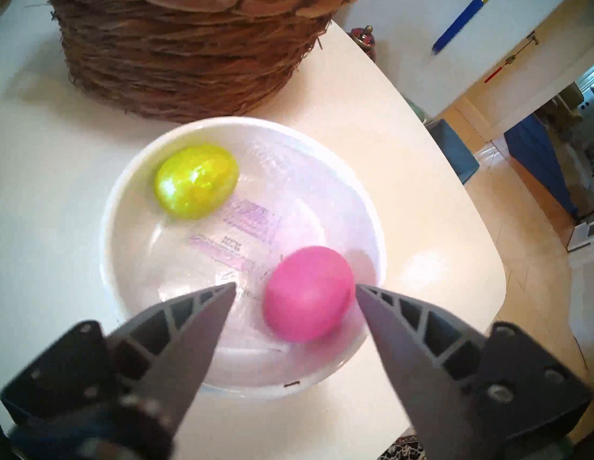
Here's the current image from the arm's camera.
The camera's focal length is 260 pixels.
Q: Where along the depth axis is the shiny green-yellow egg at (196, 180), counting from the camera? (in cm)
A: Roughly 12 centimeters from the viewpoint.
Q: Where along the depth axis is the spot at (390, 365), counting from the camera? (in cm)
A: Roughly 9 centimeters from the viewpoint.
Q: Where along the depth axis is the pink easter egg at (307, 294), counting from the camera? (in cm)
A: Roughly 12 centimeters from the viewpoint.
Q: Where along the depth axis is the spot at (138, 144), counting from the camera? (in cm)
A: Roughly 17 centimeters from the viewpoint.
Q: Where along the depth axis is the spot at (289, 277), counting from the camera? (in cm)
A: Roughly 12 centimeters from the viewpoint.
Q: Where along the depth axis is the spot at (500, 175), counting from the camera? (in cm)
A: Roughly 209 centimeters from the viewpoint.
